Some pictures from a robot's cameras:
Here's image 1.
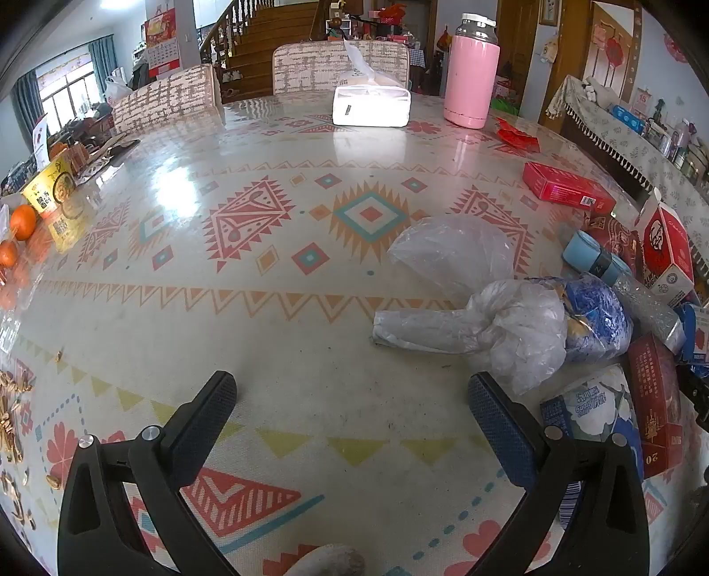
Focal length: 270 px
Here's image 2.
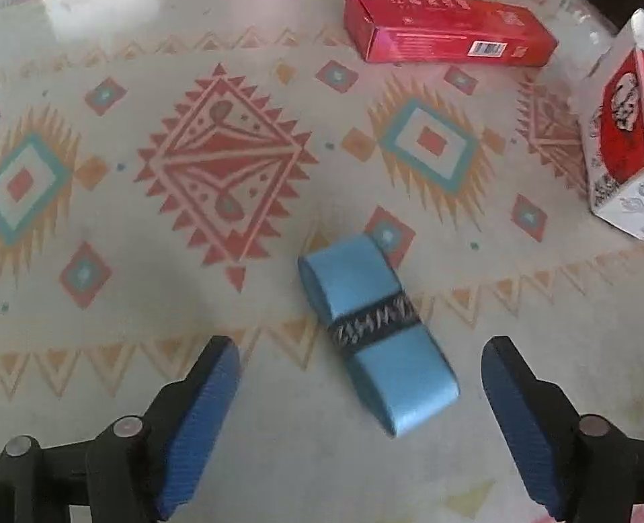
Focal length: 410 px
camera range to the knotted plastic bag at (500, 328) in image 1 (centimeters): 10.3
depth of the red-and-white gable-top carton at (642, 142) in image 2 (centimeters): 14.0
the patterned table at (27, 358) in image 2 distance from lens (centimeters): 11.6
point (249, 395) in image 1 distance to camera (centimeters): 11.2
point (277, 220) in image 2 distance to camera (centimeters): 15.3
